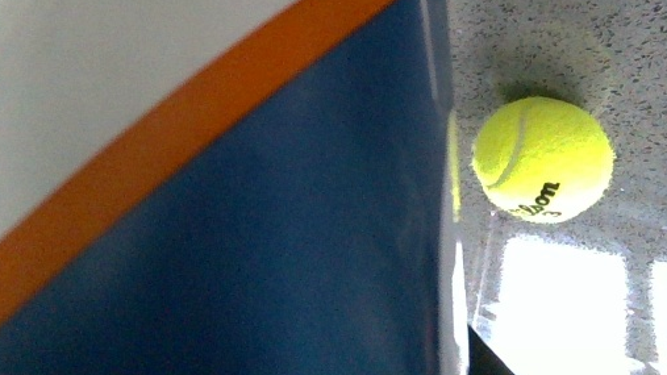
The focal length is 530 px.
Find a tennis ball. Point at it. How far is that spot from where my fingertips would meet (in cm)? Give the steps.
Where the fingertips would meet: pixel (333, 229), depth ≈ 10.2 cm
Tennis ball: pixel (543, 155), depth ≈ 25.7 cm
Forward = object depth - fingertip depth = 25.7 - 10.2 = 15.5 cm
Right of the fingertips ≈ 11.8 cm
Down from the fingertips ≈ -0.3 cm
Total distance = √(forward² + right² + down²) = √(15.5² + 11.8² + (-0.3)²) = 19.5 cm
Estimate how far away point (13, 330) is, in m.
0.062
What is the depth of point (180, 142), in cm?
7.3
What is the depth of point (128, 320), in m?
0.062
